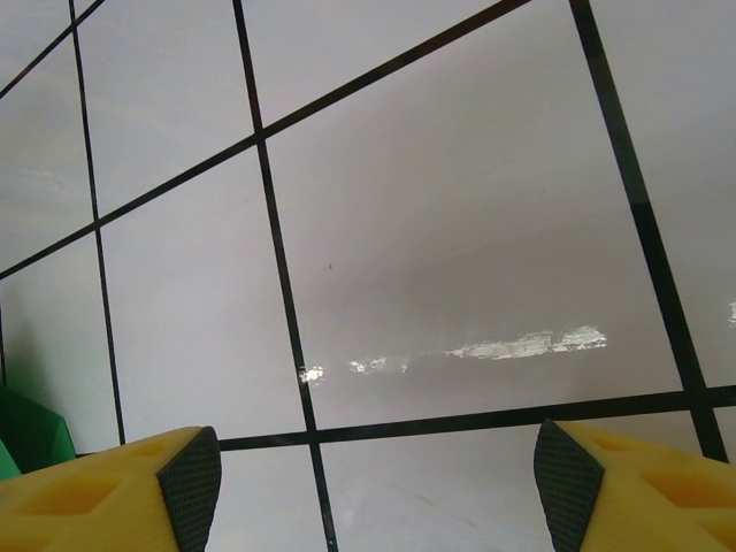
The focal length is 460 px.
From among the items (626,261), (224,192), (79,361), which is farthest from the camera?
(79,361)

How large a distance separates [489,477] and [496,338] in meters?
0.035

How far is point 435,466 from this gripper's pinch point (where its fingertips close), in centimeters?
3.5

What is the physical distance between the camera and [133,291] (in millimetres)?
187

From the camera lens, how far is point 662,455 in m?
0.073

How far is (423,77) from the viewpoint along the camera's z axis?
0.125 m

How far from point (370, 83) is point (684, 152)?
82mm

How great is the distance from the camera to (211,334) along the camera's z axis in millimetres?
164

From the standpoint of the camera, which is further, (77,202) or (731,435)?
(77,202)

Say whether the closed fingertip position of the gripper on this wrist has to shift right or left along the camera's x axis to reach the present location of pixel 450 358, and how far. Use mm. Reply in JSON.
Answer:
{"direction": "right", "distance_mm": 20}

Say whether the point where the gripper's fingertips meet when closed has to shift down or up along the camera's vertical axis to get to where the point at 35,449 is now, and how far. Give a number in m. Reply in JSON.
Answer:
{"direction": "down", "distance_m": 0.048}

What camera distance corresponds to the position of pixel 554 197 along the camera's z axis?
0.107 metres

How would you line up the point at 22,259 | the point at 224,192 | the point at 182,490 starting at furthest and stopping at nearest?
the point at 22,259, the point at 224,192, the point at 182,490

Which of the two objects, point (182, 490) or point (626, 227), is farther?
point (626, 227)

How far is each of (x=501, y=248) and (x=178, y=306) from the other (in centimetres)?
12.2

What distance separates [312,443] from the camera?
140 mm

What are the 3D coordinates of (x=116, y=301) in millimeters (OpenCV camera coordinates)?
(-107, 9, 193)

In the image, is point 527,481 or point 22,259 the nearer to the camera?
point 527,481

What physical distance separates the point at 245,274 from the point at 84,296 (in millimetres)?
100

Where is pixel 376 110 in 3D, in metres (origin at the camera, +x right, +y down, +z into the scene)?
(0.003, -0.050, 0.132)

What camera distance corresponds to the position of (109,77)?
200mm

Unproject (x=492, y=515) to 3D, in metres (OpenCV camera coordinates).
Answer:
(0.031, 0.059, 0.112)

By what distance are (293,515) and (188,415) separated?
5.6 cm

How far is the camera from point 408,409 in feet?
0.408

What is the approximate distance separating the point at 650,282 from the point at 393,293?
0.062m

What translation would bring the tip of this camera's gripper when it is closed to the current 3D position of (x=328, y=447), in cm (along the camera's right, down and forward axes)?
(-1.4, 1.6, 4.4)

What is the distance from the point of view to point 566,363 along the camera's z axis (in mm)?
105
